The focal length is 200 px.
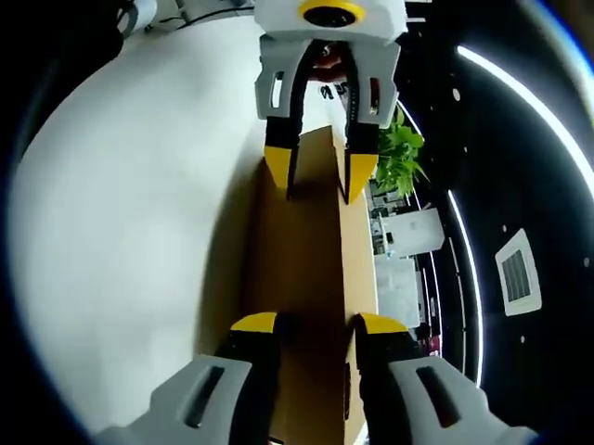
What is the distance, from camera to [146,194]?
9.5cm

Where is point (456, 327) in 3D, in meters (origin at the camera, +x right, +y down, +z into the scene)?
(3.717, 2.587, 3.475)

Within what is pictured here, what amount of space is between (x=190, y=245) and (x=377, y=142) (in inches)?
6.20

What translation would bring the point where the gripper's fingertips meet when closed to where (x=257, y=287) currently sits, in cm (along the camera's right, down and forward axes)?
(-5.2, -0.9, 1.3)

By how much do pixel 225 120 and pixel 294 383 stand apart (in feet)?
0.789

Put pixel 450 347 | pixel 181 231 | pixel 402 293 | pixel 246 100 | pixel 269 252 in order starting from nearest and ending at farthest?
pixel 181 231, pixel 269 252, pixel 246 100, pixel 402 293, pixel 450 347

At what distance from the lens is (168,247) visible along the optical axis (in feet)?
0.350

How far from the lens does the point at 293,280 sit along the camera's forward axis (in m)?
0.124

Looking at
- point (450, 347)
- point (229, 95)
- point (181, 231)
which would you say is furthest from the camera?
point (450, 347)

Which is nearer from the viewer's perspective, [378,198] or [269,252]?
[269,252]

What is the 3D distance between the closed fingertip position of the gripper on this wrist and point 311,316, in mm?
24

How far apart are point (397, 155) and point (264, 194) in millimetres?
627

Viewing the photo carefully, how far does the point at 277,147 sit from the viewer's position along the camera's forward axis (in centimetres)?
13.6

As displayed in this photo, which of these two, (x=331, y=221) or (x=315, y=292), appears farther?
(x=331, y=221)

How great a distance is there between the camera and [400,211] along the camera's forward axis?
5.410m

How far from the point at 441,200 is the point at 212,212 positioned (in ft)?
17.459

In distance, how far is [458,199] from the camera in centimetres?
336.4

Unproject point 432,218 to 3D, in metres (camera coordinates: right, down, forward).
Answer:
(3.503, -0.238, 4.846)

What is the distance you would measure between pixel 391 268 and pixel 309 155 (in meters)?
1.149

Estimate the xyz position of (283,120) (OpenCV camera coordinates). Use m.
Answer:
(-0.019, -0.075, 0.123)

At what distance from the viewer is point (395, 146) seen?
632 mm

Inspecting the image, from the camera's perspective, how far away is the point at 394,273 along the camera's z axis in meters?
1.143

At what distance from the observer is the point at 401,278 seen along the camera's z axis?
1118mm

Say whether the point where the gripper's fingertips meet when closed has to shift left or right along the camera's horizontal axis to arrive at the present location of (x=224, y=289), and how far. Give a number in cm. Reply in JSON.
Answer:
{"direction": "left", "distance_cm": 8.2}

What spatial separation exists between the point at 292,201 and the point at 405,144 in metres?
0.656

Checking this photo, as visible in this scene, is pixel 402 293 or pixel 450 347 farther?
pixel 450 347

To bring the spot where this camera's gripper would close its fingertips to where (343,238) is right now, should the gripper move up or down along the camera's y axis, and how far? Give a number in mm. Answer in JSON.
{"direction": "up", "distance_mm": 47}
